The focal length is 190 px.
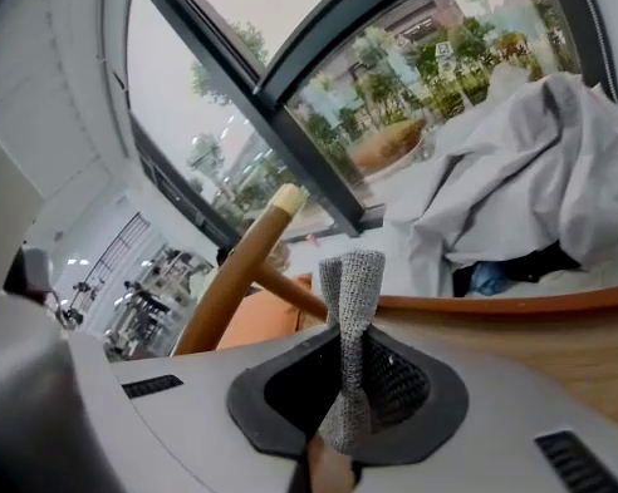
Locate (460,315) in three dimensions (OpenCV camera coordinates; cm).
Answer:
(11.2, 5.6, 11.3)

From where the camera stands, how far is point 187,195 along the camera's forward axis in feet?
5.99

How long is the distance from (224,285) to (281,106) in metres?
0.72

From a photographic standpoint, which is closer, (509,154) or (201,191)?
(509,154)

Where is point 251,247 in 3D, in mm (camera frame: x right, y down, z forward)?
(-46, 1, 154)

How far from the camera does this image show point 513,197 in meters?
0.19

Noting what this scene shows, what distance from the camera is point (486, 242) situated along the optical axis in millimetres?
252

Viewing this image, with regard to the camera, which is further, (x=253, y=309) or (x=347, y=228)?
(x=347, y=228)

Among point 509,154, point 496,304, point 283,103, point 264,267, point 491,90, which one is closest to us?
point 496,304

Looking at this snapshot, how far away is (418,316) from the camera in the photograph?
0.466 feet

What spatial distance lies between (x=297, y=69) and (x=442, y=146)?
52.3cm

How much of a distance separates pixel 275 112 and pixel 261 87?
100 mm

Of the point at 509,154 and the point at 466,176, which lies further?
the point at 466,176

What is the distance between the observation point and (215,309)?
0.13 m

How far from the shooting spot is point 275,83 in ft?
1.61

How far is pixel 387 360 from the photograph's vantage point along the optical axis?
0.246 ft

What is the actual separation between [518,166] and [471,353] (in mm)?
331

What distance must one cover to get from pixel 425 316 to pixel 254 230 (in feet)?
0.53

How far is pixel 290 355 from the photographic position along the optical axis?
0.08m

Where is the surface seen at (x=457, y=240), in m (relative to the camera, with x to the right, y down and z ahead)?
(0.326, -0.010, 0.338)

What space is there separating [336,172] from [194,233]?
8.990 ft

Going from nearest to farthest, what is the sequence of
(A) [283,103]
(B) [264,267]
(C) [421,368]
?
(C) [421,368]
(B) [264,267]
(A) [283,103]

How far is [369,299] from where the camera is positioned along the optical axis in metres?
0.10
